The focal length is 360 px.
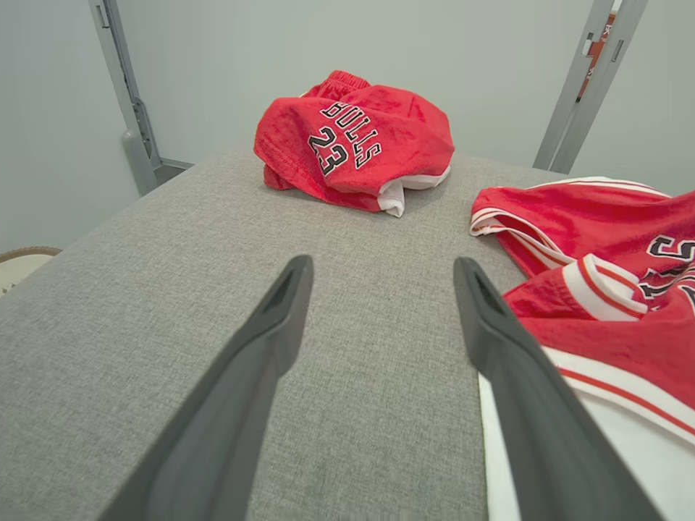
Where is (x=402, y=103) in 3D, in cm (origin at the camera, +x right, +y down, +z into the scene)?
(5.3, -15.3, 33.5)

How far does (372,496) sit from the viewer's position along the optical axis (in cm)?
16.0

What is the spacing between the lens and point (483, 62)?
2.068ft

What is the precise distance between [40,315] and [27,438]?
0.276 feet

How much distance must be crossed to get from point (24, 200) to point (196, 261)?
527mm

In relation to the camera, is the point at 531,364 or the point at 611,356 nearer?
the point at 531,364

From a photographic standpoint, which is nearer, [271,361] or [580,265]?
[271,361]

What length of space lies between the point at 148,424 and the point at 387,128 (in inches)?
10.15

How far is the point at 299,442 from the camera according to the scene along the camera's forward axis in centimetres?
17.6

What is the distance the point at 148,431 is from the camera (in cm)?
18.0

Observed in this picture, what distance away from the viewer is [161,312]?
0.229m

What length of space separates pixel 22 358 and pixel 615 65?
0.845m

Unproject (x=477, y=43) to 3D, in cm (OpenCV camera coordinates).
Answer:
(23.8, -39.9, 61.5)

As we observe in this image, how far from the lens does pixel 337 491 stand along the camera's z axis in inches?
6.38

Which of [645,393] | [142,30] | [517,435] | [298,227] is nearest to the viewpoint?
[517,435]

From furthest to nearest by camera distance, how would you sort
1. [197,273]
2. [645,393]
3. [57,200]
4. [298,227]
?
[57,200], [298,227], [197,273], [645,393]

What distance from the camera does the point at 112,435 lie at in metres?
0.179

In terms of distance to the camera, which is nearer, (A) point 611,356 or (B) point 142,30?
(A) point 611,356

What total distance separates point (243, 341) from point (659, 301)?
23.6cm

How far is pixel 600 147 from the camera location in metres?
0.646

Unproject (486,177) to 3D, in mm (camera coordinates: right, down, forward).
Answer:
(152, -91, 376)

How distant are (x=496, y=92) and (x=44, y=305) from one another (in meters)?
0.731

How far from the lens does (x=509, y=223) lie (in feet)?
0.870
